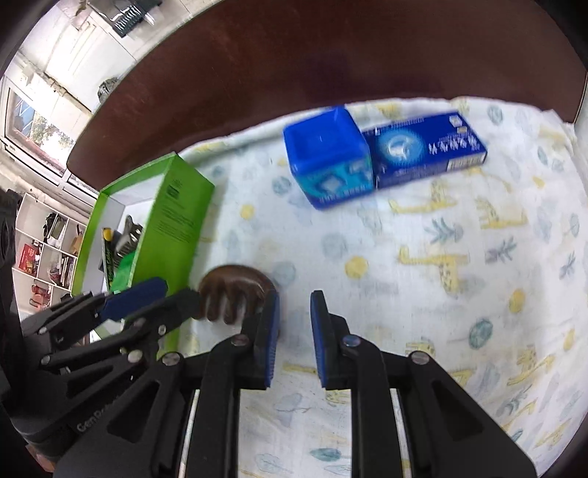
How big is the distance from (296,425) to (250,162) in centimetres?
28.6

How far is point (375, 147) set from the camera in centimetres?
18.5

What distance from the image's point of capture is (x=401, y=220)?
17.5 cm

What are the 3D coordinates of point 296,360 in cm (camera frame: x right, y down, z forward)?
(0.0, 9.7, 16.6)

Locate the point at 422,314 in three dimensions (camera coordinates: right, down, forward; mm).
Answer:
(95, 55, 144)

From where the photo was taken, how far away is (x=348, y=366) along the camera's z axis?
0.222ft

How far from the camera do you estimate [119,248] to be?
0.25 metres

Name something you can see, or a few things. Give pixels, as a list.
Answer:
- comb (235, 287)

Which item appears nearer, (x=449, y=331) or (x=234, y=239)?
(x=449, y=331)

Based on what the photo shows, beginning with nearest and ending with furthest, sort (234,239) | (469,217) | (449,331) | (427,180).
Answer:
(449,331), (469,217), (427,180), (234,239)

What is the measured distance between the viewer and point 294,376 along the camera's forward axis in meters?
0.16

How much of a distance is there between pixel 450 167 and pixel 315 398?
23.2 cm

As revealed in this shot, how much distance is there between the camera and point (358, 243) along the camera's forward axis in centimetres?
18.2

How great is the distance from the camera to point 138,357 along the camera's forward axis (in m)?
0.06

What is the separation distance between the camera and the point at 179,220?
20.8cm

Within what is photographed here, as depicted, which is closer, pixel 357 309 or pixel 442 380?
pixel 442 380

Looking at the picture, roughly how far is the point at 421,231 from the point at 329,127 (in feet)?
0.37

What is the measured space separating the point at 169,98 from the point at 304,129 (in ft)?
0.61
